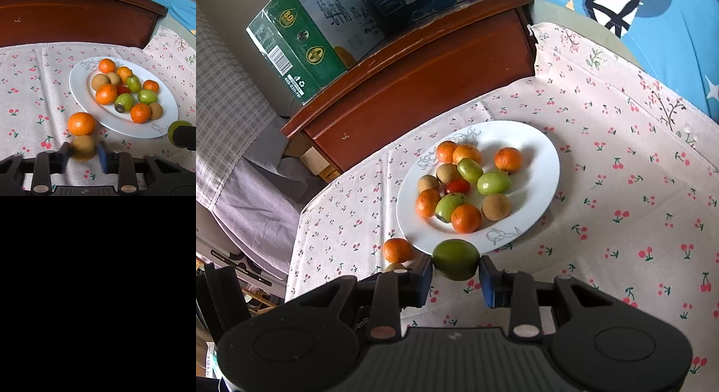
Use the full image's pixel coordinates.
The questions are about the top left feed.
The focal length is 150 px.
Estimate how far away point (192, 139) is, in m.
0.10
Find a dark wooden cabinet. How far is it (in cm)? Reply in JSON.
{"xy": [69, 21], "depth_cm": 30.3}
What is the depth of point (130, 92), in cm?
24.1
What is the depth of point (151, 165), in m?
0.08
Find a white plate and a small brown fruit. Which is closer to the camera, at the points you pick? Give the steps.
White plate: pixel (85, 99), depth ≈ 21.2 cm
Small brown fruit: pixel (83, 148), depth ≈ 14.5 cm
Comparison: 14.5 < 21.2
Closer to the camera: small brown fruit
